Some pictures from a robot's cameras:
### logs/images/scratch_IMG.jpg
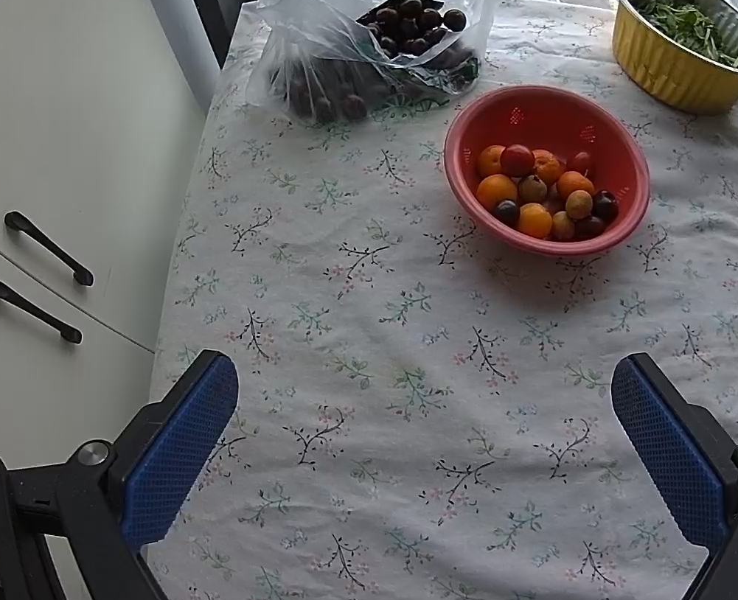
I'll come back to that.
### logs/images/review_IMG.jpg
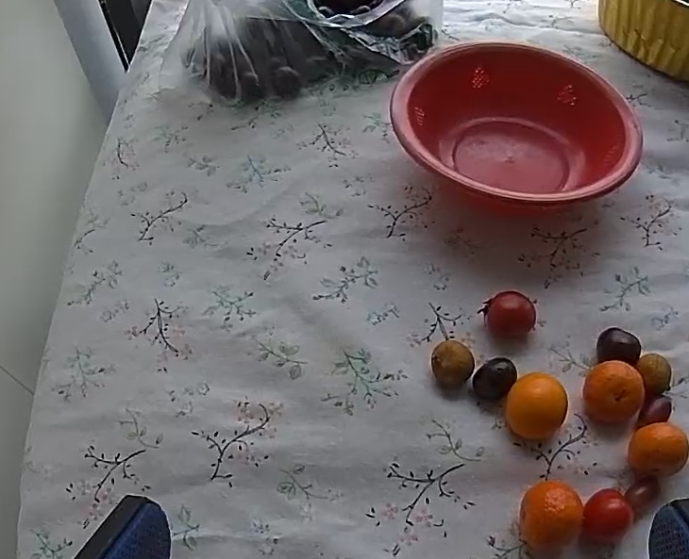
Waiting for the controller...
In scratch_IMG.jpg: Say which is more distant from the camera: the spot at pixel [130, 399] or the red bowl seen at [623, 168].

spot at pixel [130, 399]

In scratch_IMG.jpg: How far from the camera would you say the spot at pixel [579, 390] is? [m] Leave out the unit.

0.353

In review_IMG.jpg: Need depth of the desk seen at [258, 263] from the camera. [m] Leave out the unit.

0.431

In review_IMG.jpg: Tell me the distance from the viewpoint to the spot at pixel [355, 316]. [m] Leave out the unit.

0.395

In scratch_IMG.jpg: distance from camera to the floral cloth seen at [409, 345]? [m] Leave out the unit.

0.382

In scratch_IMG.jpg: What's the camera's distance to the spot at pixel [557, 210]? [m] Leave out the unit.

0.399

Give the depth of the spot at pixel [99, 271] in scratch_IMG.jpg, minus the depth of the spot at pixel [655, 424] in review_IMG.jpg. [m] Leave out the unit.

0.134

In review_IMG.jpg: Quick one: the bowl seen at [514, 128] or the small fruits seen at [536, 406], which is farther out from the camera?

bowl

